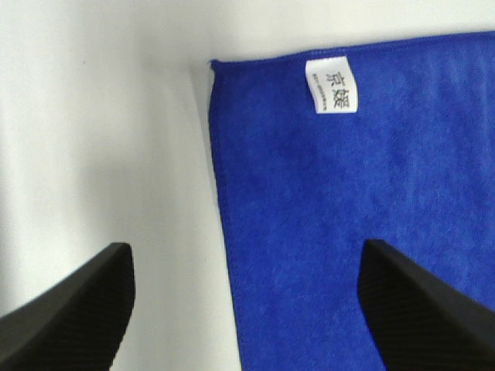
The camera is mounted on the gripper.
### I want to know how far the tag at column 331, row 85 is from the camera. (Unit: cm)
Approximately 21.3 cm

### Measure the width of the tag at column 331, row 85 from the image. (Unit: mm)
Approximately 27 mm

